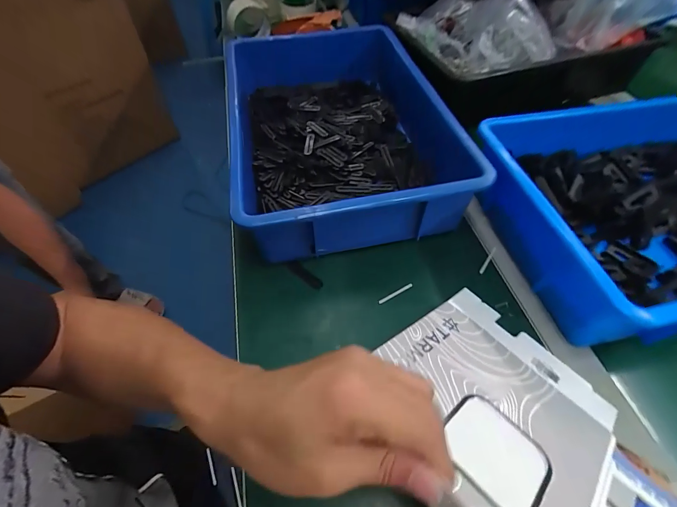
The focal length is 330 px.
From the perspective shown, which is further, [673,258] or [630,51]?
[630,51]

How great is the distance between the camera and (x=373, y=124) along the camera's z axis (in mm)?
499

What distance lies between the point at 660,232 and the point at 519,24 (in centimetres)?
33.1

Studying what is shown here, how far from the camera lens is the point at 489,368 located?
0.947ft

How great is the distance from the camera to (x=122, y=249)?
163.0cm

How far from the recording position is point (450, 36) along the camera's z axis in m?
0.476

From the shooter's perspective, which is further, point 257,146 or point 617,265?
point 257,146

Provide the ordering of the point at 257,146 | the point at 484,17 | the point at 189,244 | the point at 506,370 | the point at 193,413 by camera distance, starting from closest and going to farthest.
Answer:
the point at 193,413, the point at 506,370, the point at 257,146, the point at 484,17, the point at 189,244

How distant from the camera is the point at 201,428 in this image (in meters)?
0.181

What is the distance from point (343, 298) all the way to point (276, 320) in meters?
0.081

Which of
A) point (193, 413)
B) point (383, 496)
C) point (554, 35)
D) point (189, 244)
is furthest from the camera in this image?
point (189, 244)

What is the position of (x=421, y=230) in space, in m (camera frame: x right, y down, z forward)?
(0.095, -0.026, 0.380)

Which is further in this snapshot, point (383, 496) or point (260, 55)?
point (260, 55)

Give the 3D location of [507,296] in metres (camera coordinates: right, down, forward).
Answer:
(0.180, 0.046, 0.356)

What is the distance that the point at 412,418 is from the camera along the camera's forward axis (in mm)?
153

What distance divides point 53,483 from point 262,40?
1.747 ft

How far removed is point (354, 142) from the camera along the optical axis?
0.463 m

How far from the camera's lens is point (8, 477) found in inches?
6.93

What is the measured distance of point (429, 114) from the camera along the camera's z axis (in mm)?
429

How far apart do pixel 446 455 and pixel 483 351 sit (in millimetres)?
166

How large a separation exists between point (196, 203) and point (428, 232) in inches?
51.25

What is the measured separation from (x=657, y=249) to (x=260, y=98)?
57.1cm

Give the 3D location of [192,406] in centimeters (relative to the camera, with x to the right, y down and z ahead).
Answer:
(-8.3, 8.6, 18.9)
